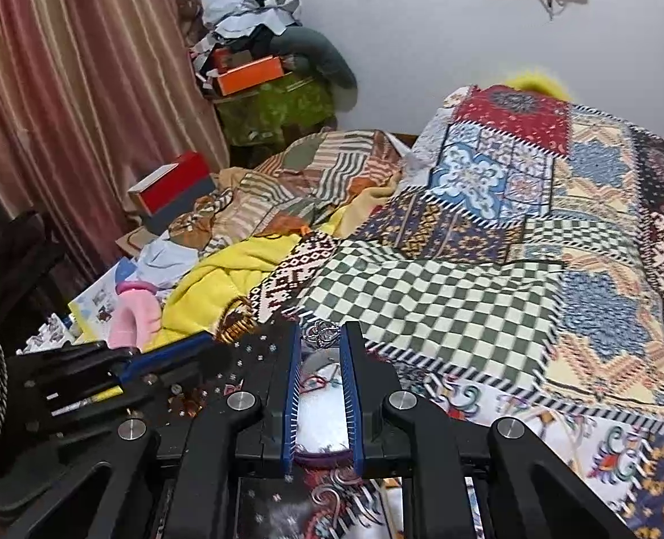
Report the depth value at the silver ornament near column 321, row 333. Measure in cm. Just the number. 33.5
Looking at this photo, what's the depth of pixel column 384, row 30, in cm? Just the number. 127.8
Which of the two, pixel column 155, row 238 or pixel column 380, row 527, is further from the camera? pixel column 155, row 238
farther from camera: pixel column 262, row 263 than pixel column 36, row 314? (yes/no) no
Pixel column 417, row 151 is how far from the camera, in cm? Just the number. 61.9
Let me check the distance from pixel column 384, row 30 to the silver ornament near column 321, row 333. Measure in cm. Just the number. 147.5
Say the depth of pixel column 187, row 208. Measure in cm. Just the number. 112.7
